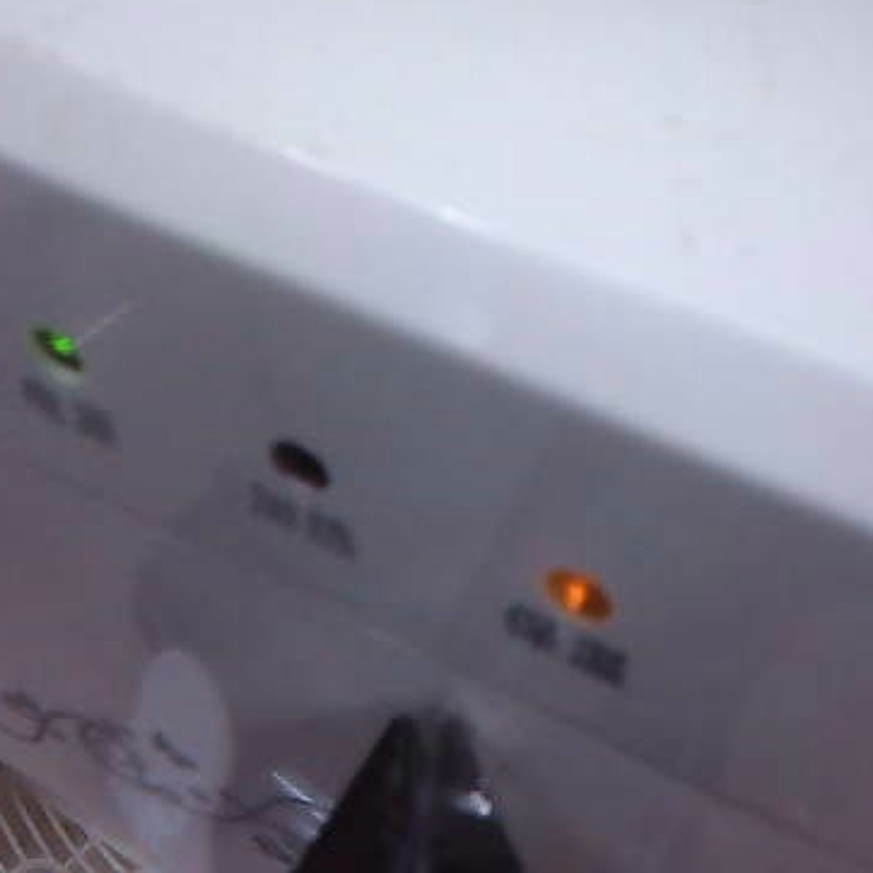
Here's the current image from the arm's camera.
[request] need to line the fingers up with the green light at [56, 343], which way, left or right?
[reply] Left.
[request] How deep is the green light at [56, 343] relative to the fingertips, in the gripper's pointing direction? (in cm)
[reply] 1.4 cm.
